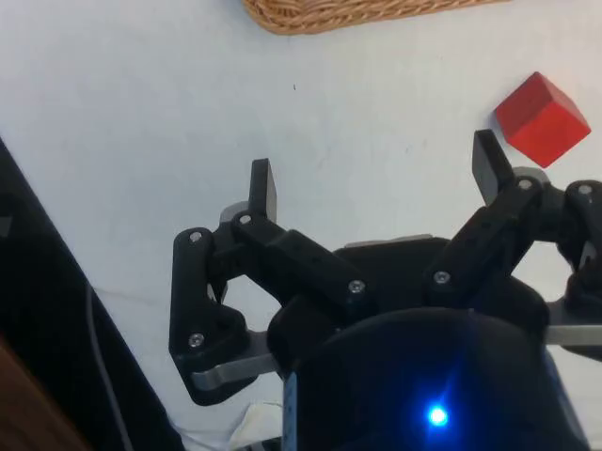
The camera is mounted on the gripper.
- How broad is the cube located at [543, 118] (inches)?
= 2.7
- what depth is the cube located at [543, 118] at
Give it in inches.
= 18.1
